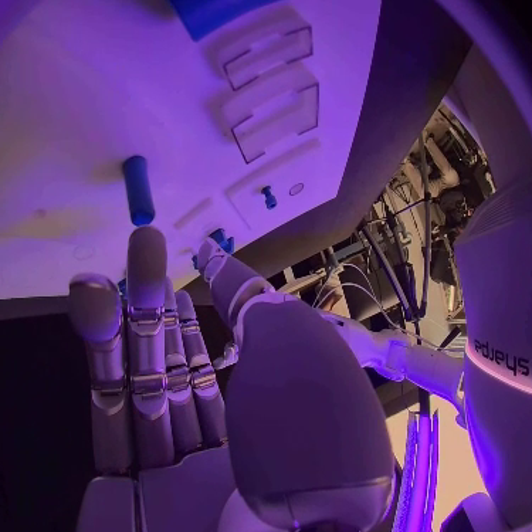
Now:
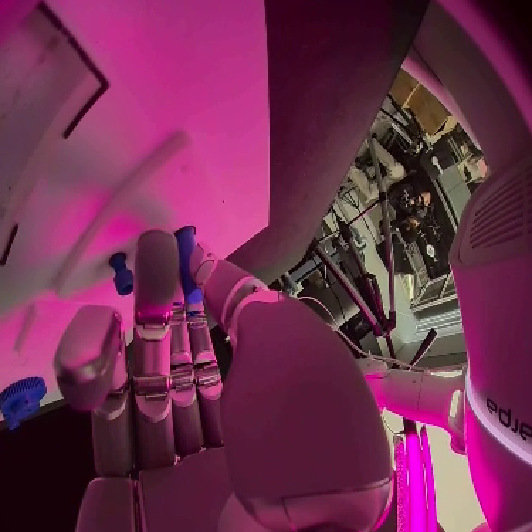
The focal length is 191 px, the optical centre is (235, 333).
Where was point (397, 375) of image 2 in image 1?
[419, 349]
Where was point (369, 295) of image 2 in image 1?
[405, 282]
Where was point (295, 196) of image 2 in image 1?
[356, 182]
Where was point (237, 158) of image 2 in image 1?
[333, 155]
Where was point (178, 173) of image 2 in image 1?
[307, 157]
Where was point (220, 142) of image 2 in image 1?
[328, 147]
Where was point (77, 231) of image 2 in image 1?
[258, 167]
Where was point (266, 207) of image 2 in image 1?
[338, 182]
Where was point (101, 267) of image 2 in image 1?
[254, 191]
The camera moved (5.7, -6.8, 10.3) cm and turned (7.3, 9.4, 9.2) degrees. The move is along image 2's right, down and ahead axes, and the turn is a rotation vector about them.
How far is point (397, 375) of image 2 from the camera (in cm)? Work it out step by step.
Same point in image 1: (419, 349)
Lens distortion: too large to triangulate
Depth ≈ 34.6 cm
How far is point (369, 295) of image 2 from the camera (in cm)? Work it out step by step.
Same point in image 1: (405, 282)
Lens distortion: too large to triangulate
Depth ≈ 57.4 cm
